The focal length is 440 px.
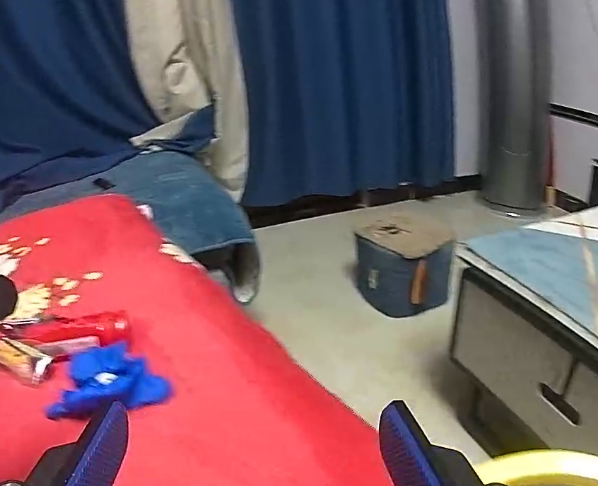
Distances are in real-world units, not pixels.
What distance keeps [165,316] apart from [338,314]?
1052 millimetres

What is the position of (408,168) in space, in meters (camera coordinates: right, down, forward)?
(0.577, -0.399, 2.209)

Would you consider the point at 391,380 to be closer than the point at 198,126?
Yes

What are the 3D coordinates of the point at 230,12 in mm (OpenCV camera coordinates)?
(-263, -997, 1658)

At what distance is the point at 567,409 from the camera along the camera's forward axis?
1.916ft

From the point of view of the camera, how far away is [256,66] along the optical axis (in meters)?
1.759

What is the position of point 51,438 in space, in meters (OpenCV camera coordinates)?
(-0.159, 0.124, 0.227)

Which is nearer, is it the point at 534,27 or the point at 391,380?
the point at 391,380

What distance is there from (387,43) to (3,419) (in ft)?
6.812

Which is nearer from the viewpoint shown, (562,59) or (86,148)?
(86,148)

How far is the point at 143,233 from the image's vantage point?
53.6cm

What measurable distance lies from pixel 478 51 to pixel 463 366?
76.07 inches

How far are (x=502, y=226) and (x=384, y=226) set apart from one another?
0.901 m

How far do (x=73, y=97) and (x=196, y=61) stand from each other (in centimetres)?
51.3

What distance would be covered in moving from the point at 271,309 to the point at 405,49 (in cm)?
143.6

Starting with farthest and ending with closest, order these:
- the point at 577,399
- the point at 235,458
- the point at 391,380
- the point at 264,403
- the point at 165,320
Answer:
1. the point at 391,380
2. the point at 577,399
3. the point at 165,320
4. the point at 264,403
5. the point at 235,458

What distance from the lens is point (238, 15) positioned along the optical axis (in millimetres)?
1686

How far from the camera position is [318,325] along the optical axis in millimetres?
1325

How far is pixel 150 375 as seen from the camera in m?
0.275

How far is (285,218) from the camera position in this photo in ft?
6.974

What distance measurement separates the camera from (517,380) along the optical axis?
701 millimetres

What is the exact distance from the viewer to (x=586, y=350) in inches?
21.03

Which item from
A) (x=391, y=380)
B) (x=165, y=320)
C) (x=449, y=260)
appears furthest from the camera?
(x=449, y=260)
